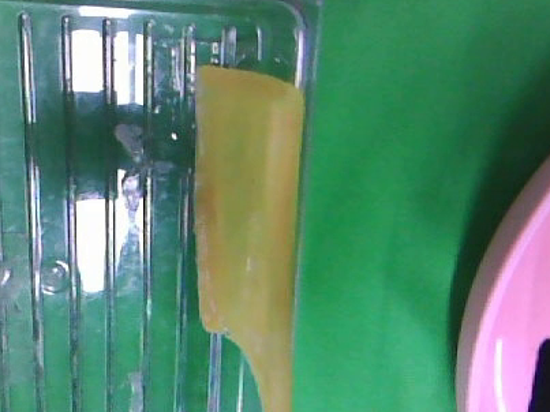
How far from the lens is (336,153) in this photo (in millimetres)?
201

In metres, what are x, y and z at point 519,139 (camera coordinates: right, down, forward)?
(0.073, -0.020, 0.205)

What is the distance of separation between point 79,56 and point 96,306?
7.5cm

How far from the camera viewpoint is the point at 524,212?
18.2cm

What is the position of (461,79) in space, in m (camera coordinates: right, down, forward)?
(0.054, -0.037, 0.199)

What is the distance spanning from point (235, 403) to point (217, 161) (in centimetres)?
8.5

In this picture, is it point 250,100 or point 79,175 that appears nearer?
point 250,100

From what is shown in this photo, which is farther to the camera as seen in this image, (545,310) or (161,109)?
(545,310)

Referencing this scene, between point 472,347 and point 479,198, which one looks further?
point 479,198

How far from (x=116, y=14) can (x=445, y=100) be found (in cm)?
9.7

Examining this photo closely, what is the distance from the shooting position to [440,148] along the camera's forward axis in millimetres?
204

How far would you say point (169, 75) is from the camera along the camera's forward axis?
18.9 cm

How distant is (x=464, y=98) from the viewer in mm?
200

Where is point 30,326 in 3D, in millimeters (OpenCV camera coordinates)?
(-75, 37, 206)

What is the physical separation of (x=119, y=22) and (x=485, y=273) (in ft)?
0.40

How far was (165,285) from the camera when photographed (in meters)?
0.21

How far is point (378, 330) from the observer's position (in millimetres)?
219

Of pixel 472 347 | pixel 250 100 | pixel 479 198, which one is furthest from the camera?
pixel 479 198

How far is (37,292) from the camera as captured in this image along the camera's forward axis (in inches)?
7.98

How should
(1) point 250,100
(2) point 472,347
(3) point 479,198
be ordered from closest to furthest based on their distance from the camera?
(1) point 250,100, (2) point 472,347, (3) point 479,198

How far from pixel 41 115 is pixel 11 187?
0.02 meters

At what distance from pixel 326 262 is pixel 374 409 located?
0.06m

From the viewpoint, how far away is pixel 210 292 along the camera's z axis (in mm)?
201
